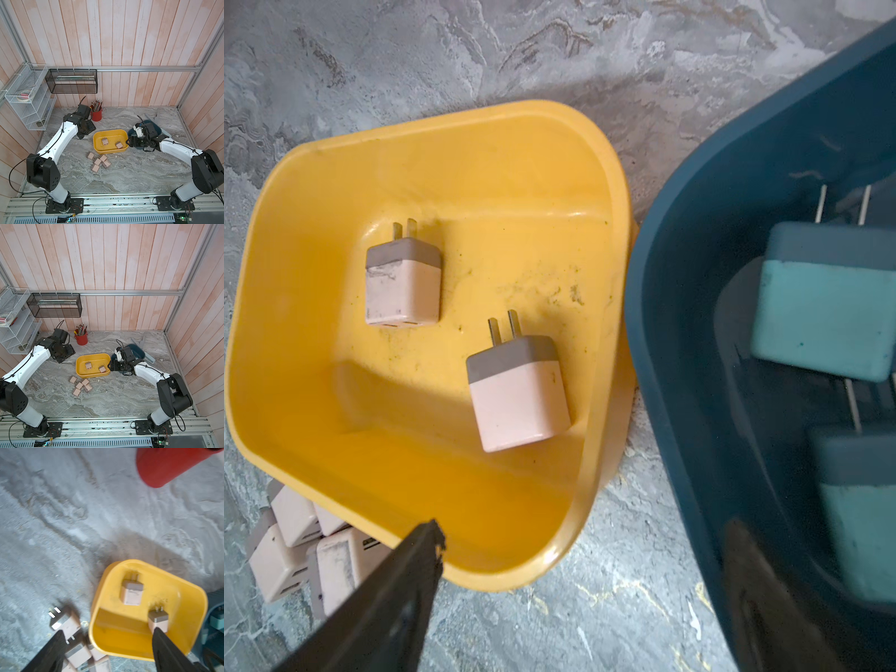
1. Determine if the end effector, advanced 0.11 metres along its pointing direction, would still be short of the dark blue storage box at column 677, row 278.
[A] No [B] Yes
[A] No
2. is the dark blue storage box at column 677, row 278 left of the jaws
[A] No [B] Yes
[A] No
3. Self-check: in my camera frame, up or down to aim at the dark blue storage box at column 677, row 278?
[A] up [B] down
[A] up
